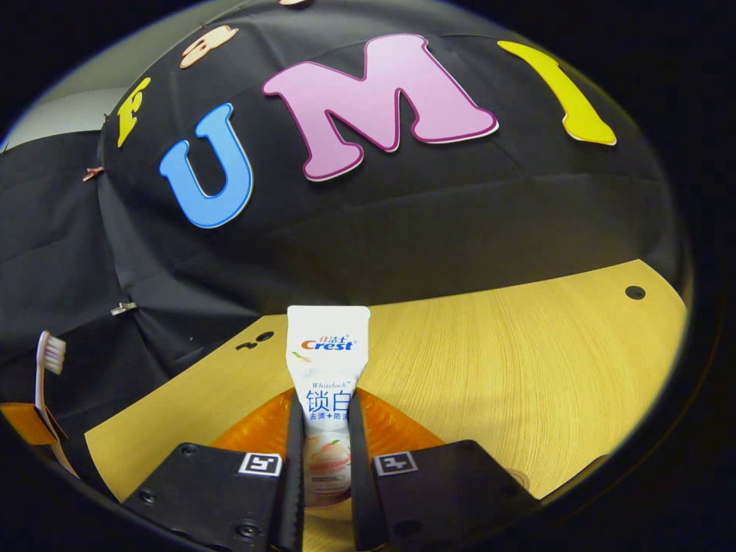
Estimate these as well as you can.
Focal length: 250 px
Relative to the camera, pixel (380, 247) sits at a depth of 19.1 inches.
A straight line from the wooden worktop seen at (522, 367) to the white squeezable toothpaste tube seen at (327, 382) would be 9.7 inches long.
The range from the camera to the wooden worktop seen at (522, 367) is 9.2 inches.
The distance between the lens and the white squeezable toothpaste tube seen at (327, 382) is 4.6 inches.
The distance between the camera and pixel (382, 309) comes out to 21.4 inches.
